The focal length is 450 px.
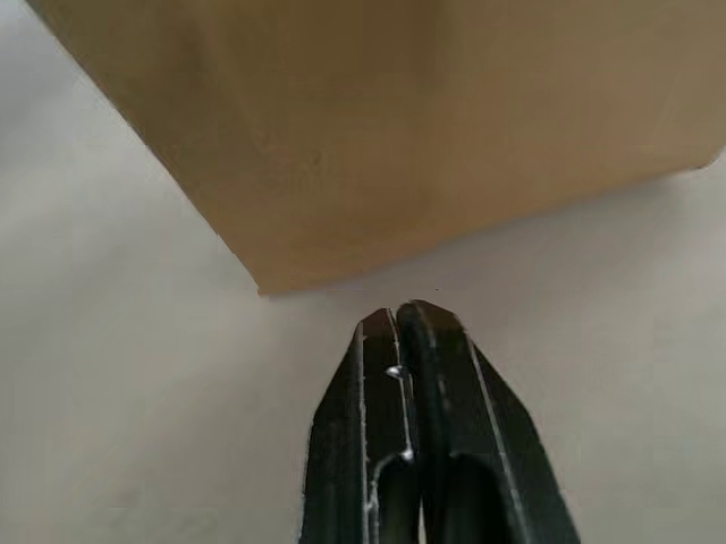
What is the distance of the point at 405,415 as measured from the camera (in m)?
0.06

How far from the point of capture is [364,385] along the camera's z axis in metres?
0.07

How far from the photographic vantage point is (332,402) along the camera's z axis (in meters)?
0.06

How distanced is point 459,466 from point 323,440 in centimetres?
1.8

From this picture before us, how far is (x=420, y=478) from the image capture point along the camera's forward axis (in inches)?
2.40

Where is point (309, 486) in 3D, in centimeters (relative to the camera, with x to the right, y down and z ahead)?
(-0.6, 2.8, 5.8)

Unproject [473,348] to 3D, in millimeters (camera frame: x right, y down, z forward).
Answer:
(19, 13, 74)

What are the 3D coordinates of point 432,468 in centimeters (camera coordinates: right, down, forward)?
(1.0, 2.7, 6.0)

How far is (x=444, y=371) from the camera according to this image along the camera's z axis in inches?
2.64

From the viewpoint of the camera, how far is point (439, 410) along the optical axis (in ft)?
0.21

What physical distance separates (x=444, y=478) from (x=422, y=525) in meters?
0.01

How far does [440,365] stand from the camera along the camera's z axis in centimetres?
6.8

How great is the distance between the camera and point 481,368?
6.8 cm

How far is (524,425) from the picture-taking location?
2.45 inches
